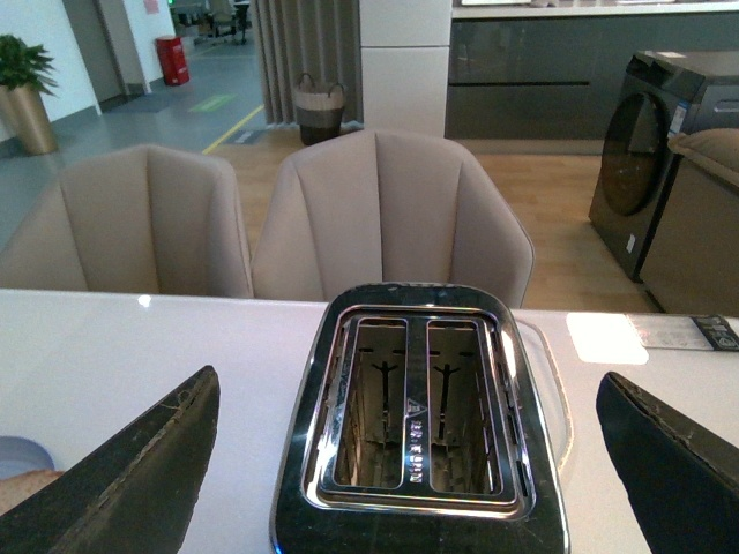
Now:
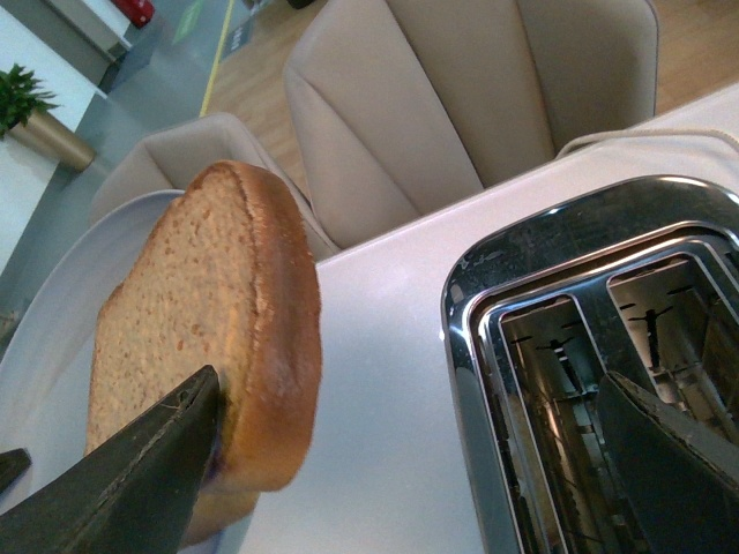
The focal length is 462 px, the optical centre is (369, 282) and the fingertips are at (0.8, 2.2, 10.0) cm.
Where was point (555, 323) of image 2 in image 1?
[390, 346]
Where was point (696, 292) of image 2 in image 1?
[474, 361]
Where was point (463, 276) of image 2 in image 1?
[350, 294]
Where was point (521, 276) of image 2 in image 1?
[383, 304]
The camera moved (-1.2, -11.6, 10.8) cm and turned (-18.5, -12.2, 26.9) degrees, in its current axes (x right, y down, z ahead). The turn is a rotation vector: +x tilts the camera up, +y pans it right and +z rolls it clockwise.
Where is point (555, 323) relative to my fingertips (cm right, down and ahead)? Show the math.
In image 1: (390, 346)
Lens distortion: small
Without the rotation = (390, 346) rotated by (18.5, 12.2, -26.9) degrees = (482, 159)
Shift in y = 159 - 323 = -164 px
Pixels from centre = 159 - 282 = -123 px
Depth = (focal length × move down - pixels from centre × move ahead) / shift = (462 × (-11.6) - (-123) × 10.8) / (-164) = (-5359.2 - (-1328.4)) / (-164) = -4030.8 / (-164) = 24.6 cm
Right of the camera = (x - centre x) × depth / focal length = (555 - 369) × 24.6 / 462 = 9.9 cm
Down from the camera = (y - centre y) × depth / focal length = (323 - 282) × 24.6 / 462 = 2.2 cm
From the fingertips = (right, down, depth) - fingertips = (9.9, 2.2, 24.6) - (0.8, 2.2, 10.0) = (9.1, 0.0, 14.6) cm
Between the fingers? no
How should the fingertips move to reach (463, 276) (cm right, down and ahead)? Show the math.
In image 1: (350, 294)
Lens distortion: small
Without the rotation = (350, 294) rotated by (18.5, 12.2, -26.9) degrees = (419, 129)
Shift in y = 129 - 276 = -147 px
Pixels from centre = 129 - 282 = -153 px
Depth = (focal length × move down - pixels from centre × move ahead) / shift = (462 × (-11.6) - (-153) × 10.8) / (-147) = (-5359.2 - (-1652.4)) / (-147) = -3706.8 / (-147) = 25.2 cm
Right of the camera = (x - centre x) × depth / focal length = (463 - 369) × 25.2 / 462 = 5.1 cm
Down from the camera = (y - centre y) × depth / focal length = (276 - 282) × 25.2 / 462 = -0.3 cm
From the fingertips = (right, down, depth) - fingertips = (5.1, -0.3, 25.2) - (0.8, 2.2, 10.0) = (4.3, -2.5, 15.2) cm
Between the fingers? no
